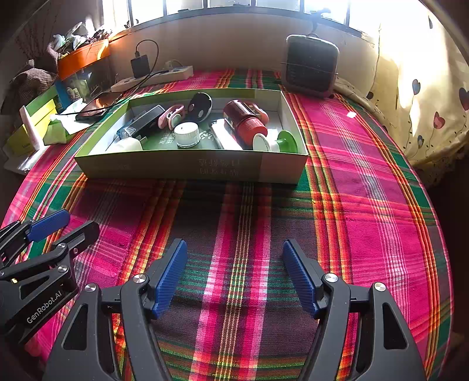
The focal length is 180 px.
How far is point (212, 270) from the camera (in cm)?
11.3
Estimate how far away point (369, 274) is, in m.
0.102
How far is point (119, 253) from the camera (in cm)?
11.6
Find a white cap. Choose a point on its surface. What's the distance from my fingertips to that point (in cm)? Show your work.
Where the fingertips would meet: pixel (234, 246), depth ≈ 12.9 cm
White cap: pixel (186, 132), depth ≈ 17.5 cm
Ahead = object depth - fingertip depth = 17.5 - 12.9 = 4.6 cm
Right of the fingertips ≈ -5.0 cm
Down from the fingertips ≈ -10.3 cm
Total distance = √(ahead² + right² + down²) = √(4.6² + (-5.0)² + (-10.3)²) = 12.3 cm
